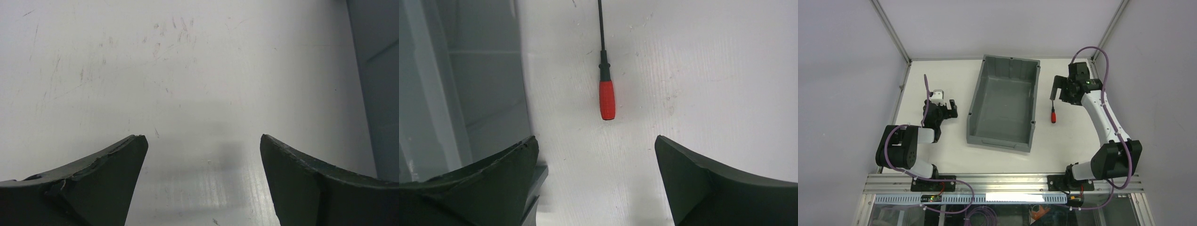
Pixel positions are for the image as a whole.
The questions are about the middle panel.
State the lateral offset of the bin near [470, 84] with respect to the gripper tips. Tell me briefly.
11.3 cm to the left, roughly.

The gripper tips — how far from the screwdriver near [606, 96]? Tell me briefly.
Approximately 14.8 cm.

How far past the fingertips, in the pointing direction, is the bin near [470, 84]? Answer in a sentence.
I'd say 5.3 cm.

